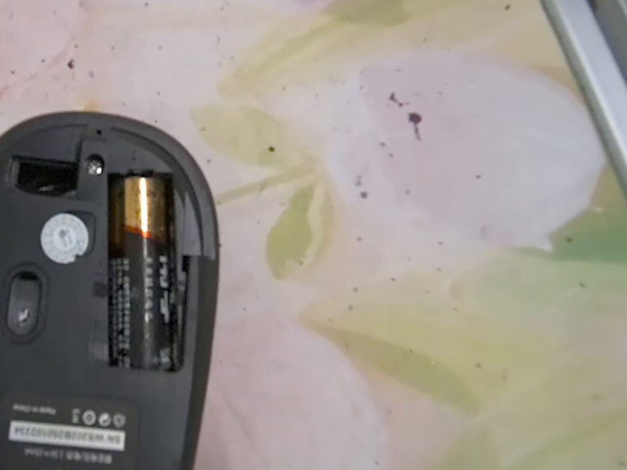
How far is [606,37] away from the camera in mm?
192

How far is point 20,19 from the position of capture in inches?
6.32

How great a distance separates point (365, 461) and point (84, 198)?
8.6 cm

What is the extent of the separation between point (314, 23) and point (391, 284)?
0.08 m

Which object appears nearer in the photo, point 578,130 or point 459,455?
point 459,455

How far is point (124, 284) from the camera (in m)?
0.12

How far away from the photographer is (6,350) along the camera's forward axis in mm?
105

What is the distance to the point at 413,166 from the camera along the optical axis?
0.555 feet

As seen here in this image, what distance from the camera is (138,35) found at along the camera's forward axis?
16.6 centimetres

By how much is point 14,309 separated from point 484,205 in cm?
12.1

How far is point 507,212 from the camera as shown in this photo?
0.17 m

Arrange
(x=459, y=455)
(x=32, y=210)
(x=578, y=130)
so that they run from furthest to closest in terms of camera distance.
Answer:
(x=578, y=130) > (x=459, y=455) > (x=32, y=210)

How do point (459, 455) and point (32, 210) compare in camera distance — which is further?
point (459, 455)

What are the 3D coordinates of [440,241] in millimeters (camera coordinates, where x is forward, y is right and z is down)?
(164, 29, 1)

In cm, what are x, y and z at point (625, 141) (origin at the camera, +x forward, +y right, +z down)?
(18.2, 7.7, -2.4)

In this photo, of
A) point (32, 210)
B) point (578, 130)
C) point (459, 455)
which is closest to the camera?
point (32, 210)

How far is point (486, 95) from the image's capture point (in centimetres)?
18.0

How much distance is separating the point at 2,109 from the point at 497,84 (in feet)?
0.46

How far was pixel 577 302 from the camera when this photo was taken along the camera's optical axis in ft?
0.54

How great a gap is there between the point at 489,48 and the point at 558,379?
0.280 feet

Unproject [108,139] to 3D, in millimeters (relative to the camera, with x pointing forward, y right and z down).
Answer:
(123, -46, -20)
